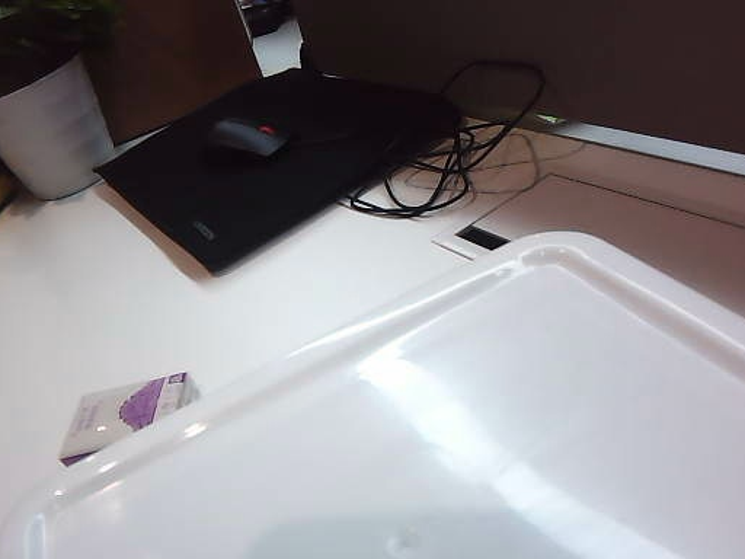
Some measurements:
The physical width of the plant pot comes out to 13.2 cm.
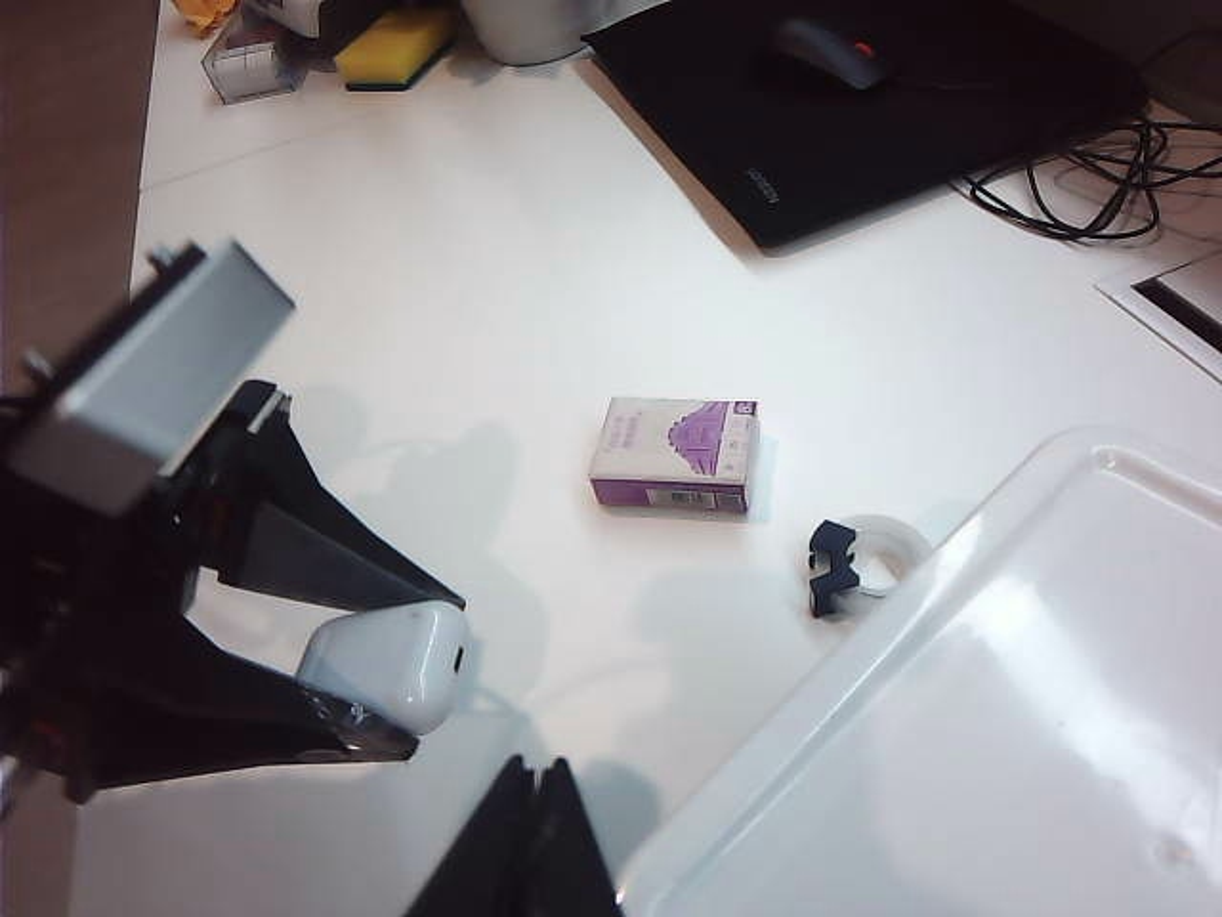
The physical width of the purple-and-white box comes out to 7.4 cm.
